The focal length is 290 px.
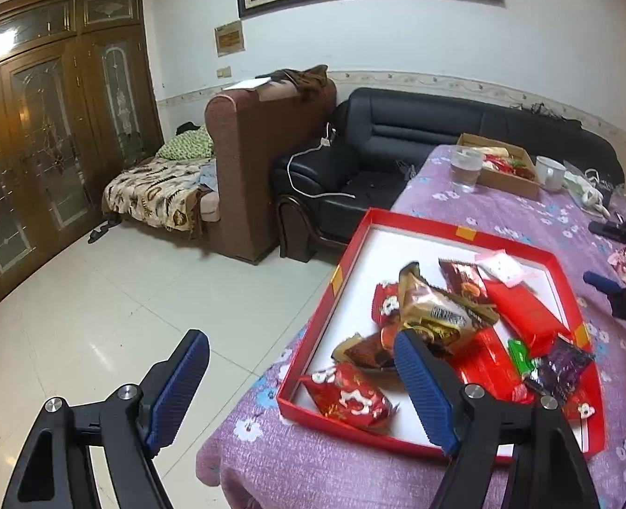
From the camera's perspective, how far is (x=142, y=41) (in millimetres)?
2037

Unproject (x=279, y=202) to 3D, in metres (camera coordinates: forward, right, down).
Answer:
(1.446, -0.172, -0.268)

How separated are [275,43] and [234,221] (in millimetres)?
1477

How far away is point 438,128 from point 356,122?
1.601 feet

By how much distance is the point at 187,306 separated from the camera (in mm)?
1349

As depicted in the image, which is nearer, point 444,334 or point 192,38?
point 444,334

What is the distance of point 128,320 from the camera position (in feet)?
4.147

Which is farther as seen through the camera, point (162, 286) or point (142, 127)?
point (142, 127)

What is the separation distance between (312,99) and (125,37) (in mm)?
2412

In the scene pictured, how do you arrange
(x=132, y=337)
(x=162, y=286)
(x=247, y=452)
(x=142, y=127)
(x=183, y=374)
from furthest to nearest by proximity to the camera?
(x=142, y=127)
(x=162, y=286)
(x=132, y=337)
(x=247, y=452)
(x=183, y=374)

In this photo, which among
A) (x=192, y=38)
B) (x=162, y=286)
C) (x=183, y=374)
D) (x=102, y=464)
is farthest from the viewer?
(x=192, y=38)

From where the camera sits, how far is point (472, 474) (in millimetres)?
42

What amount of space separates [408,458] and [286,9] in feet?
7.849

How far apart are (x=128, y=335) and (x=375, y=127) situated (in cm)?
176.5

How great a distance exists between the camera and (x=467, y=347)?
0.637 feet

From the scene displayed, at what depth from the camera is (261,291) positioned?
141.5 cm

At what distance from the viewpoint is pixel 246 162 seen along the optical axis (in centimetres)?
124.2

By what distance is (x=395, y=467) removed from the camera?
0.139 meters

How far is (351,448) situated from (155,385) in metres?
0.138

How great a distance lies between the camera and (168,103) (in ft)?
8.374

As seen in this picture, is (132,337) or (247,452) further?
(132,337)

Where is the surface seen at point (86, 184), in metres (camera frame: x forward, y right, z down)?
(2.080, -2.170, -0.681)

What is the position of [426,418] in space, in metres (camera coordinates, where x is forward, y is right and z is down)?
(0.075, 0.037, 0.052)
